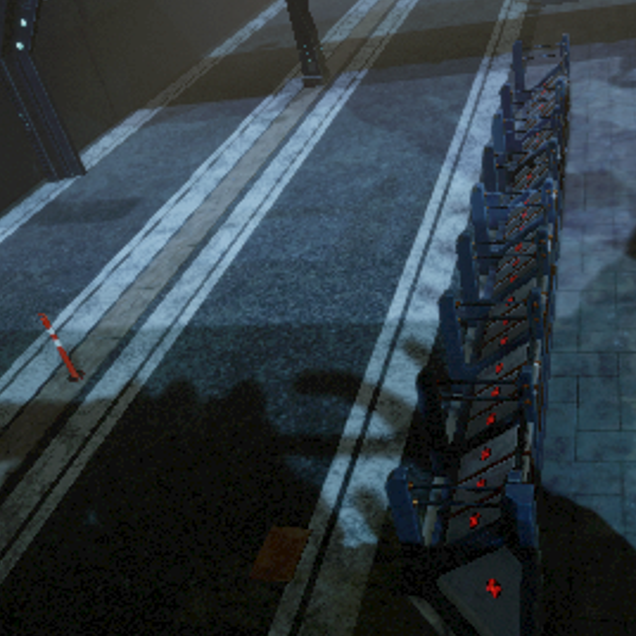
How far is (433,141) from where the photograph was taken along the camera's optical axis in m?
14.1

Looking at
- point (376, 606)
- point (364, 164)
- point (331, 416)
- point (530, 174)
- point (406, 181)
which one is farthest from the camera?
point (364, 164)

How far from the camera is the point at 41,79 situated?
15631mm

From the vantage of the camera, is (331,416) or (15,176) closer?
(331,416)

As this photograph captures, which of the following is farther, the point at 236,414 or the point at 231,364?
the point at 231,364

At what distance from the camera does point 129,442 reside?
342 inches

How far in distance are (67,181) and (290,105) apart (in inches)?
199

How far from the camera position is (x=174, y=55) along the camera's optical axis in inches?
864

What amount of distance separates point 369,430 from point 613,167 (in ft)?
21.6

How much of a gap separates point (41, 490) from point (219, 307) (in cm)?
348

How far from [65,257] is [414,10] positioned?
47.0 feet

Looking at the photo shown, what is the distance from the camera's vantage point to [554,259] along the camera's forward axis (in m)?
9.26

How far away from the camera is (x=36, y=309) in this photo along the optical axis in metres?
11.9

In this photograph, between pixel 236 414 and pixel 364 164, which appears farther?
pixel 364 164

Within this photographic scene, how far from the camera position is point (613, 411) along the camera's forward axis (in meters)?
7.22

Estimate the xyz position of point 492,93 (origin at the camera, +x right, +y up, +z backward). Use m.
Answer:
(3.63, 4.55, -15.51)

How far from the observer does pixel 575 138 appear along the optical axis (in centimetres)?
1279

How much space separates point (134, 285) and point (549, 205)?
6.28m

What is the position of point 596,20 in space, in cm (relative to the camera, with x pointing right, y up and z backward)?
(684, 720, -1824)

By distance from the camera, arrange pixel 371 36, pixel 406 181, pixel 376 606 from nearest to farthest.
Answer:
pixel 376 606 < pixel 406 181 < pixel 371 36

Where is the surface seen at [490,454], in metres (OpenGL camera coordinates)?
(1.51, -1.20, -6.40)

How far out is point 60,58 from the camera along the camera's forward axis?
693 inches

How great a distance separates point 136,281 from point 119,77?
9500 mm
